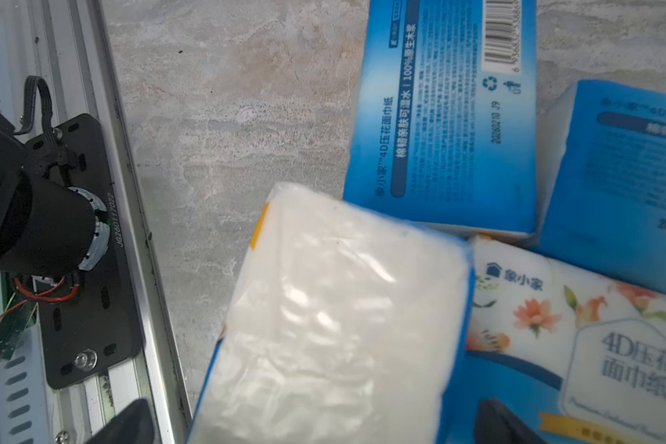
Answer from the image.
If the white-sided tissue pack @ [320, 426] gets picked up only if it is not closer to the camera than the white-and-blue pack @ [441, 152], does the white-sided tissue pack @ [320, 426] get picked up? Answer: no
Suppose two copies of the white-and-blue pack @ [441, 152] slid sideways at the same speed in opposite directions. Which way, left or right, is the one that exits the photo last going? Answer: left
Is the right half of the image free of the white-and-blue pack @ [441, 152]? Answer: no
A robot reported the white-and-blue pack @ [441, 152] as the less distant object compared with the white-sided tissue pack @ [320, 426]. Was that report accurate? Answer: no
